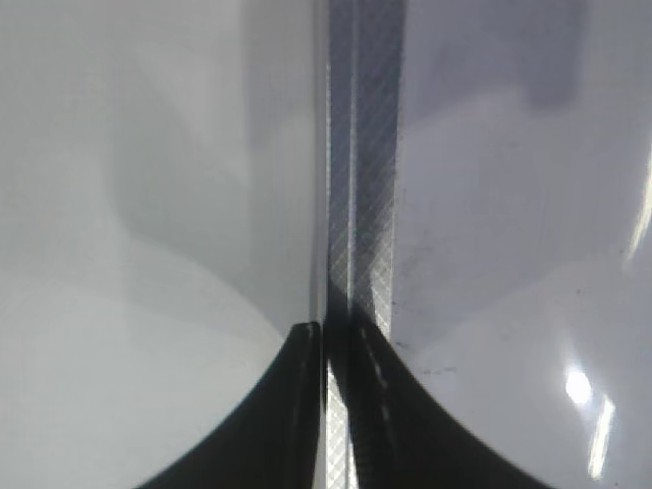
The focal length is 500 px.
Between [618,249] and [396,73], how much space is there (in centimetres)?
7.2

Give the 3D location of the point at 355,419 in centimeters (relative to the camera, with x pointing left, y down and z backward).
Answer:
(-0.6, 3.9, -10.3)

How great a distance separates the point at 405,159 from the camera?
0.363 ft

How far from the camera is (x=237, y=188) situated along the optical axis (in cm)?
12.0

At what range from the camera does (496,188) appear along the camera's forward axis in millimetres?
116

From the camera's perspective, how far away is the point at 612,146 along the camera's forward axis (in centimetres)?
11.6

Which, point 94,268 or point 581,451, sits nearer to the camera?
point 94,268

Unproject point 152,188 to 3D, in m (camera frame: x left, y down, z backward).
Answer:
(0.040, -0.009, -0.117)

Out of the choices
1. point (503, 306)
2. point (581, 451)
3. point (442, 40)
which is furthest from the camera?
point (581, 451)

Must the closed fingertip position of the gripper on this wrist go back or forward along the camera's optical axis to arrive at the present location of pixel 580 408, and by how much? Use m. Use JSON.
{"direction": "forward", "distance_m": 0.020}

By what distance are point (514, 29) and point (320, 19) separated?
4.1 centimetres

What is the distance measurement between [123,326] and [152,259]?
1.9 centimetres

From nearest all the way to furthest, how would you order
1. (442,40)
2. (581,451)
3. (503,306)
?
(442,40)
(503,306)
(581,451)

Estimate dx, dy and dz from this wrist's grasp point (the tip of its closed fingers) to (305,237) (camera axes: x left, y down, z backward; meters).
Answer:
(0.008, -0.033, -0.006)

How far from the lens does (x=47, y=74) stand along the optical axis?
0.350 ft

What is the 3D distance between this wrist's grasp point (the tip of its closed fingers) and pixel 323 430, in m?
0.017

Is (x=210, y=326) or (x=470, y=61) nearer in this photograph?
(x=470, y=61)

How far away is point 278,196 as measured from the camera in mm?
122

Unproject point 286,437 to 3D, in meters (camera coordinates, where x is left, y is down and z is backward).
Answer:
(0.006, 0.030, -0.072)

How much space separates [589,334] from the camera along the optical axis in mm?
132

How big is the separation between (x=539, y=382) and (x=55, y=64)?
0.140 m

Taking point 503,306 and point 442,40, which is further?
point 503,306

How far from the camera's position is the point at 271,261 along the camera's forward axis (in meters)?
0.127

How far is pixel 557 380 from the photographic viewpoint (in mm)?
136

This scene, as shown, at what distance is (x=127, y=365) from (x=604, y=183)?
0.125 metres

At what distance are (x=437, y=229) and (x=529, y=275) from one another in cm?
2.7

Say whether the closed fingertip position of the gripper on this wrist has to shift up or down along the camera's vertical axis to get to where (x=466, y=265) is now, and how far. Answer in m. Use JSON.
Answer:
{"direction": "up", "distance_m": 0.026}
